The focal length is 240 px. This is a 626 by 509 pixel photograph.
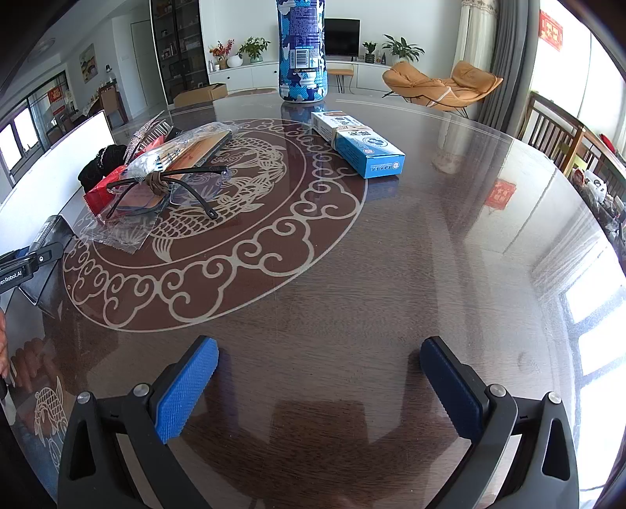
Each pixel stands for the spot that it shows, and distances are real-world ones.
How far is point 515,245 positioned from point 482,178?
10.5 centimetres

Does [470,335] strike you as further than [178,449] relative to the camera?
Yes

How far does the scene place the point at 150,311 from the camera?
0.12 meters

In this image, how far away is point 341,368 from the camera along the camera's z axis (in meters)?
0.11

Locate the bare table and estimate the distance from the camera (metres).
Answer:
(391, 274), 0.140 metres

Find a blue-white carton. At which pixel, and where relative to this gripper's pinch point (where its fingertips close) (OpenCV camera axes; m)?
[359, 145], offset (0.036, -0.145, 0.061)

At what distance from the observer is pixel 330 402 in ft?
0.32

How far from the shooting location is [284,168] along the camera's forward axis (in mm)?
211

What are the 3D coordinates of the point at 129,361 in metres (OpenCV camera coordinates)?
(-0.113, 0.056, 0.104)

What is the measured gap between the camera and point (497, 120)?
57.74 inches

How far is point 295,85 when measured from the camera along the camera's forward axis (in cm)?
31.8

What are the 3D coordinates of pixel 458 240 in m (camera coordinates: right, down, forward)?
(0.105, -0.021, 0.157)

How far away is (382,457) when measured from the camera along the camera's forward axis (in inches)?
3.21

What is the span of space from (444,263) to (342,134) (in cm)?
15.0

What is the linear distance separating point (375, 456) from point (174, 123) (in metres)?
0.56

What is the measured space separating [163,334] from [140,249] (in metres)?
0.08

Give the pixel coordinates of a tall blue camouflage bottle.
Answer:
(301, 51)

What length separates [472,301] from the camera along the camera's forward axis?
0.13 m

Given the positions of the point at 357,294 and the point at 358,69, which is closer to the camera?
the point at 357,294

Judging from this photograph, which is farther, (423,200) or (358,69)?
(358,69)
